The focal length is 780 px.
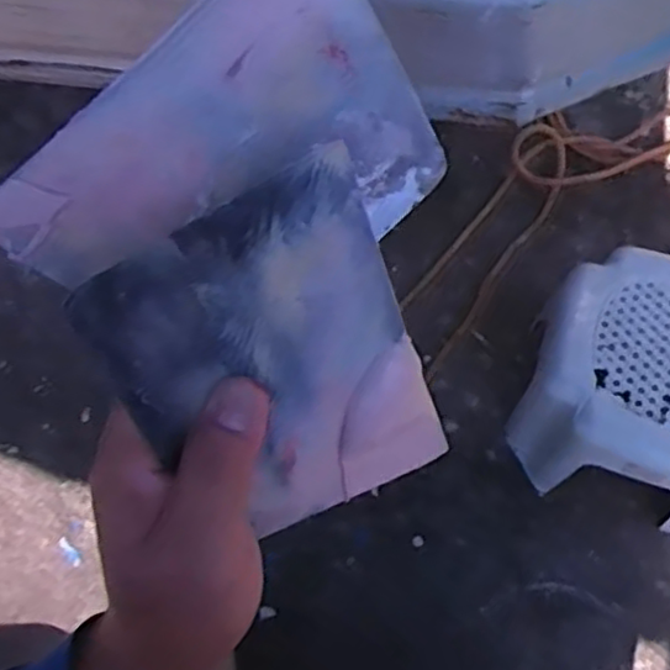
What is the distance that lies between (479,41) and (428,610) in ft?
2.480

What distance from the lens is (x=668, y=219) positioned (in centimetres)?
118.1

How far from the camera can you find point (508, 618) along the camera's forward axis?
2.995 feet

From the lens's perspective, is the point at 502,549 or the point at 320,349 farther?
the point at 502,549

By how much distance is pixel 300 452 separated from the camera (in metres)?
0.295

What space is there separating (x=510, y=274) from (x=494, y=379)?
0.561 ft

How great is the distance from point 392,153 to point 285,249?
0.059 meters

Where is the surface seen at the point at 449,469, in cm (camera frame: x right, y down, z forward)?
(15.1, 17.7, 102.8)

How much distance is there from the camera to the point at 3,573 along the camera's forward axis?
927 mm

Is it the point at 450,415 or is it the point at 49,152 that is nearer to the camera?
the point at 49,152

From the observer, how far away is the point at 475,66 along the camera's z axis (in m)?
0.322

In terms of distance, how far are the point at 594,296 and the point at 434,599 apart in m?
0.402

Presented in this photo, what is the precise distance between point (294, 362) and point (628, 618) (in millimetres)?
801

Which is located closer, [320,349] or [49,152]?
[49,152]

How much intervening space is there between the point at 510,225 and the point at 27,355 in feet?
2.309

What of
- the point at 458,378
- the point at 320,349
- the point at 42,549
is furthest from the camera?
the point at 458,378

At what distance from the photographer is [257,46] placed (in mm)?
254

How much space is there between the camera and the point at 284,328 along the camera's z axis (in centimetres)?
26.4

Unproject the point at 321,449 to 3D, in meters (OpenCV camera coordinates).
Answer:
(-0.005, 0.044, 0.298)

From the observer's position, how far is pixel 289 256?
0.250 m

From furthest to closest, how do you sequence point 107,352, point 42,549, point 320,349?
point 42,549 → point 320,349 → point 107,352

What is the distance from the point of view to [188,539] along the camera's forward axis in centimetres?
26.2

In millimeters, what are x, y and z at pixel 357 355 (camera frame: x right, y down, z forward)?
(8, 8, 283)
